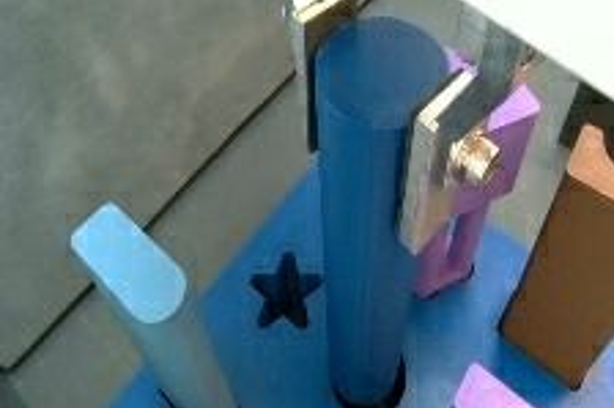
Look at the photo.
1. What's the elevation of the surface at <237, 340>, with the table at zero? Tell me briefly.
It's 50 millimetres up.
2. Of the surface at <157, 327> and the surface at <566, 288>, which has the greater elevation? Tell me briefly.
It's the surface at <157, 327>.
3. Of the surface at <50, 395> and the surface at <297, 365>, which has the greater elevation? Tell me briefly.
It's the surface at <297, 365>.
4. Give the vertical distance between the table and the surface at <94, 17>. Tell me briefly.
Its height is 96 millimetres.
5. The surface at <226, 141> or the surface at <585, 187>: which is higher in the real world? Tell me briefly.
The surface at <585, 187> is higher.
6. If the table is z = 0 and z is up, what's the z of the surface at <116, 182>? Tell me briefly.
It's 31 millimetres up.
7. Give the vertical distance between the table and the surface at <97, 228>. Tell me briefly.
Its height is 150 millimetres.
